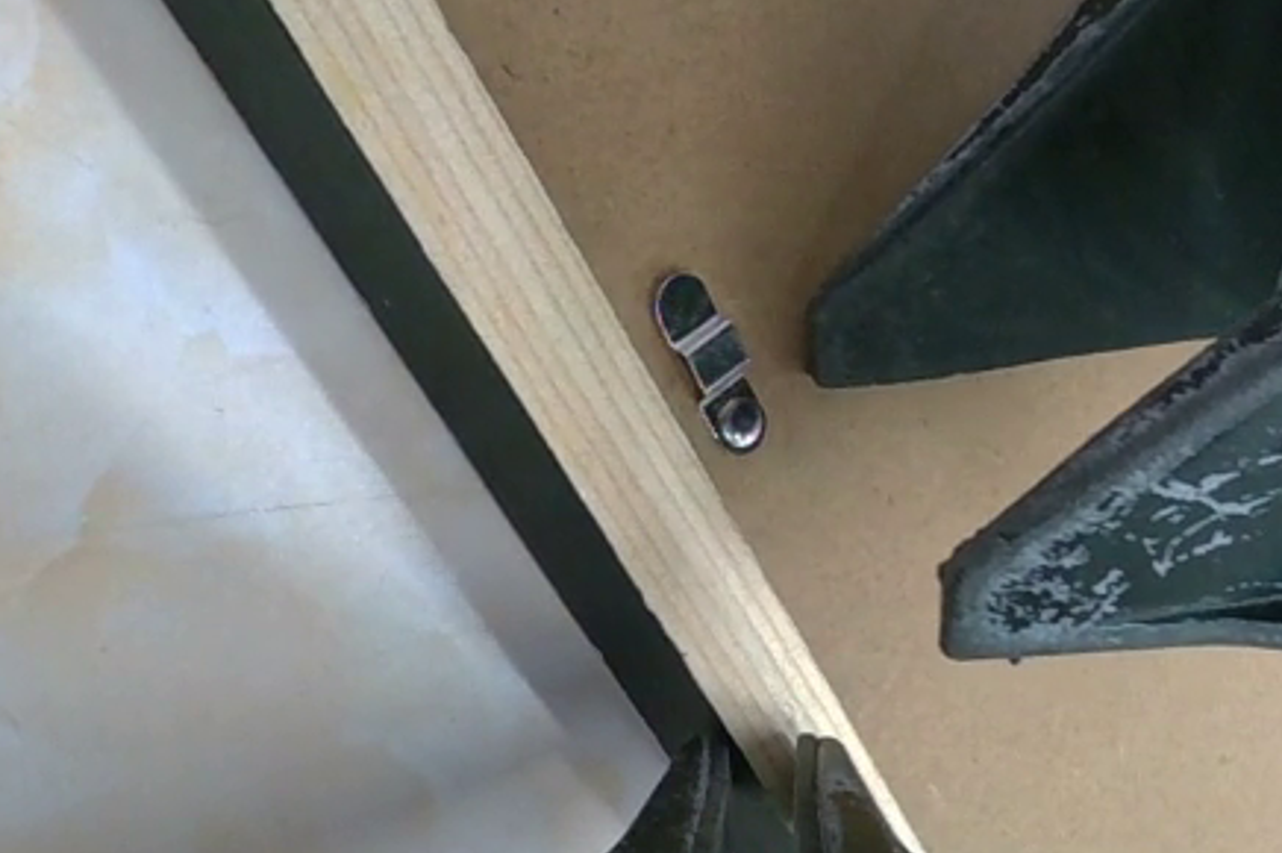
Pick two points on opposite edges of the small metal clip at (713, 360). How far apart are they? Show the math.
Actual size ≈ 2.3 cm
Endpoints: (669, 274), (757, 444)
Size in pixels = √((757 − 669)² + (444 − 274)²) = 191 px
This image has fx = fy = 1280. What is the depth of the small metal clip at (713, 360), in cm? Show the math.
Distance = focal length × actual size ÷ size in pixels = 1280 × 2.3 ÷ 191 = 15.4 cm
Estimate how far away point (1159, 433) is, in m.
0.105
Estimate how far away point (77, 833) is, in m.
0.121
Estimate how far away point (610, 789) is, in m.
0.157
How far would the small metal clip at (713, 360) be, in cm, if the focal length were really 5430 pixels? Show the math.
Distance = focal length × actual size ÷ size in pixels = 5430 × 2.3 ÷ 191 = 65.4 cm
